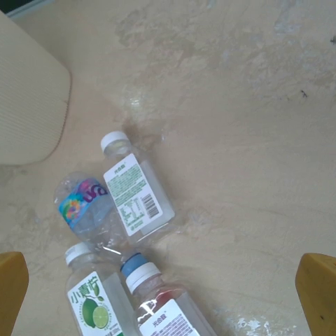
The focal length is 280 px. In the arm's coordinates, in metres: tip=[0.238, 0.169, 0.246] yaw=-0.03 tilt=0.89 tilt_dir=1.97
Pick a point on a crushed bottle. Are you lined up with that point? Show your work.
Crushed bottle: at (83, 206)
Going straight down, the gripper lands at: (263, 260)
Error right in the image ~ -0.208 m
Error up in the image ~ 0.066 m
Image right, in the arm's axes = (cos(yaw), sin(yaw)) = (cos(-0.03), sin(-0.03)) = (1.000, -0.030)
Image up, in the arm's axes = (-sin(yaw), cos(yaw)) = (0.030, 1.000)
Move = error right * image right + error up * image up = -0.208 * (1.000, -0.030) + 0.066 * (0.030, 1.000) = (-0.206, 0.072) m
Goal = tip + move = (0.238, 0.169) + (-0.206, 0.072) = (0.032, 0.241) m
Length of the move = sqrt((-0.206)**2 + 0.072**2) = 0.218 m
Lined up (within 0.02 m)? 0.218 >= 0.02, so no
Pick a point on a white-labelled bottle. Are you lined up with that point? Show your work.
White-labelled bottle: at (134, 190)
Going straight down, the gripper lands at: (263, 260)
Error right in the image ~ -0.137 m
Error up in the image ~ 0.082 m
Image right, in the arm's axes = (cos(yaw), sin(yaw)) = (cos(-0.03), sin(-0.03)) = (1.000, -0.030)
Image up, in the arm's axes = (-sin(yaw), cos(yaw)) = (0.030, 1.000)
Move = error right * image right + error up * image up = -0.137 * (1.000, -0.030) + 0.082 * (0.030, 1.000) = (-0.135, 0.086) m
Goal = tip + move = (0.238, 0.169) + (-0.135, 0.086) = (0.103, 0.255) m
Length of the move = sqrt((-0.135)**2 + 0.086**2) = 0.160 m
Lined up (within 0.02 m)? 0.160 >= 0.02, so no
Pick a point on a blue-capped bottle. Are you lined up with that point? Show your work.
Blue-capped bottle: at (164, 311)
Going straight down, the gripper lands at: (263, 260)
Error right in the image ~ -0.096 m
Error up in the image ~ -0.049 m
Image right, in the arm's axes = (cos(yaw), sin(yaw)) = (cos(-0.03), sin(-0.03)) = (1.000, -0.030)
Image up, in the arm's axes = (-sin(yaw), cos(yaw)) = (0.030, 1.000)
Move = error right * image right + error up * image up = -0.096 * (1.000, -0.030) + (-0.049) * (0.030, 1.000) = (-0.097, -0.046) m
Goal = tip + move = (0.238, 0.169) + (-0.097, -0.046) = (0.141, 0.123) m
Length of the move = sqrt((-0.097)**2 + (-0.046)**2) = 0.107 m
Lined up (within 0.02 m)? 0.107 >= 0.02, so no
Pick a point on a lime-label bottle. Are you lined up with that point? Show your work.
Lime-label bottle: at (93, 304)
Going straight down, the gripper lands at: (263, 260)
Error right in the image ~ -0.191 m
Error up in the image ~ -0.051 m
Image right, in the arm's axes = (cos(yaw), sin(yaw)) = (cos(-0.03), sin(-0.03)) = (1.000, -0.030)
Image up, in the arm's axes = (-sin(yaw), cos(yaw)) = (0.030, 1.000)
Move = error right * image right + error up * image up = -0.191 * (1.000, -0.030) + (-0.051) * (0.030, 1.000) = (-0.193, -0.045) m
Goal = tip + move = (0.238, 0.169) + (-0.193, -0.045) = (0.045, 0.124) m
Length of the move = sqrt((-0.193)**2 + (-0.045)**2) = 0.198 m
Lined up (within 0.02 m)? 0.198 >= 0.02, so no
